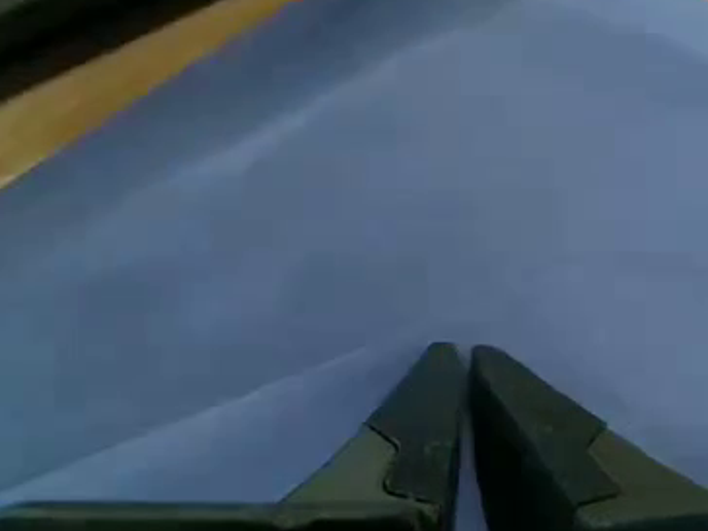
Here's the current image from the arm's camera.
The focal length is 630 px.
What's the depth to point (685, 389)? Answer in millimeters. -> The camera is 101 millimeters from point (685, 389).
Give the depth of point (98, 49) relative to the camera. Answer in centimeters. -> 10.6 centimeters.
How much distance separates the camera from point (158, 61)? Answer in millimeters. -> Roughly 106 millimeters.
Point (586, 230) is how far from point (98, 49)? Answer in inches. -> Somewhere around 3.4 inches.
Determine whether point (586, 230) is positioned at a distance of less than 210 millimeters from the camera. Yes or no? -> yes
